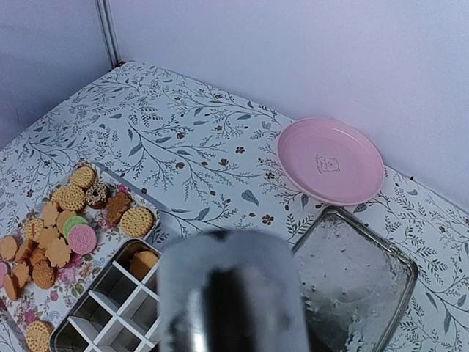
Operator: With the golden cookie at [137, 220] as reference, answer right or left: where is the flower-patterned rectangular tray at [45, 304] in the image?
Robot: left
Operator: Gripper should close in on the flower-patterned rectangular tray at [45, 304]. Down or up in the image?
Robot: down
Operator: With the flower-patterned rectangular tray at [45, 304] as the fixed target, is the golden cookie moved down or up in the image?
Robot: down
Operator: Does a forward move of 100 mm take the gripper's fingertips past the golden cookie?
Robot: no
